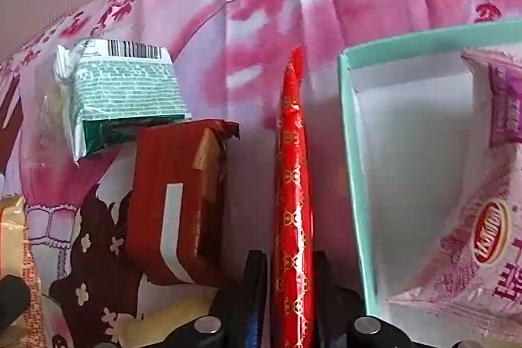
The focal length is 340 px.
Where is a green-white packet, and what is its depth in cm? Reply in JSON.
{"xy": [118, 87], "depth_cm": 14.6}
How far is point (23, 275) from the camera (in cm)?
12.6
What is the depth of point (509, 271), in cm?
7.9
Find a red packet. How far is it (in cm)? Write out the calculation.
Location: (293, 234)
Edges: (273, 251), (311, 251)
Size in pixels = 311 - 273 = 38 px
True size: about 1.1 cm
Depth = focal length * true size / size in pixels = 340 * 1.1 / 38 = 9.8 cm
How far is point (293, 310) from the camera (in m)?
0.087
